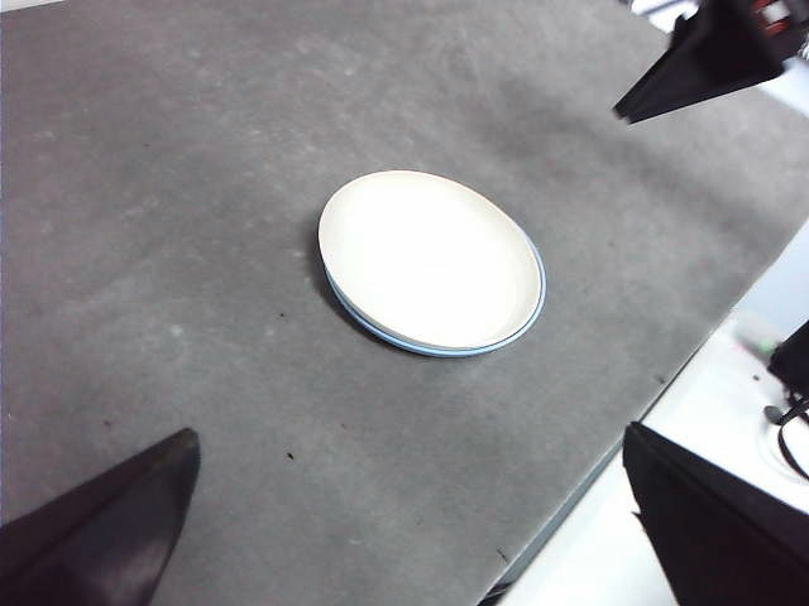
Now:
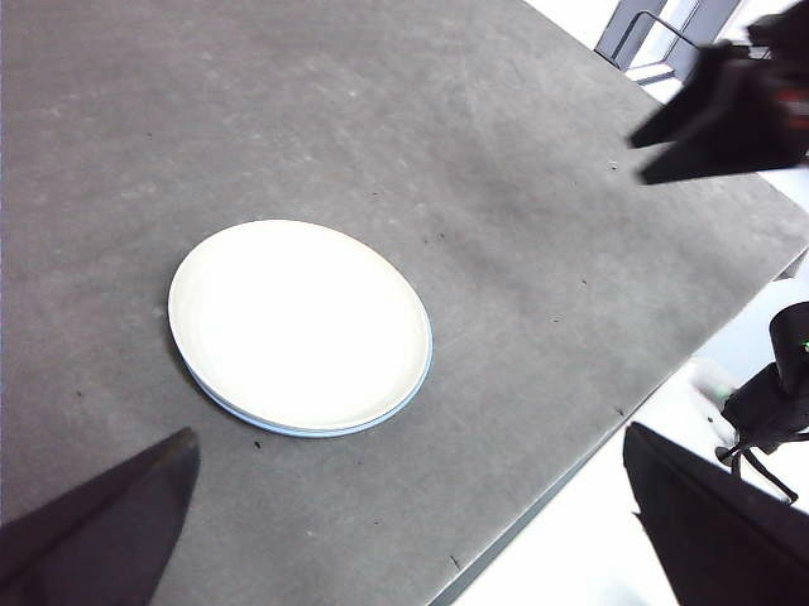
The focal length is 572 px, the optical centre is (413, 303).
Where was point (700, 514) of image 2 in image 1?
on the gripper
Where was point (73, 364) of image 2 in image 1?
[99, 395]
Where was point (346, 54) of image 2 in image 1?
[338, 30]
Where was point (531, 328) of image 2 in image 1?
[559, 302]
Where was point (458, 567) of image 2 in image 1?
[506, 561]
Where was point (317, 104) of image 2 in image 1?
[314, 88]
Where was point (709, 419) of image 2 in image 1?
[755, 378]
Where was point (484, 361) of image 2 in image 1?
[513, 343]
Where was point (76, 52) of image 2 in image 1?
[63, 67]
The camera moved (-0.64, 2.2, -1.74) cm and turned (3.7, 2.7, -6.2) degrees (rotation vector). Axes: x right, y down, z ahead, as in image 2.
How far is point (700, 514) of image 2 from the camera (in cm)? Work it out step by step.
Same point in image 1: it moves with the camera, so can't triangulate
Estimated depth ~ 9.3 cm
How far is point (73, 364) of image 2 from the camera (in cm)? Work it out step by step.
Same point in image 1: (99, 395)
Lens distortion: small
With the camera's turn undone = (99, 395) rotated by (-3.7, -2.7, 6.2) degrees = (49, 399)
Parallax in y = 399 - 364 = 35 px
Pixels from centre = 399 - 303 = 96 px
Depth = (focal length * move down - pixels from centre * move ahead) / parallax = (572 * 2.2 - 96 * (-1.74)) / 35 = (1258.4 - (-167.04)) / 35 = 1425.44 / 35 = 40.7 cm
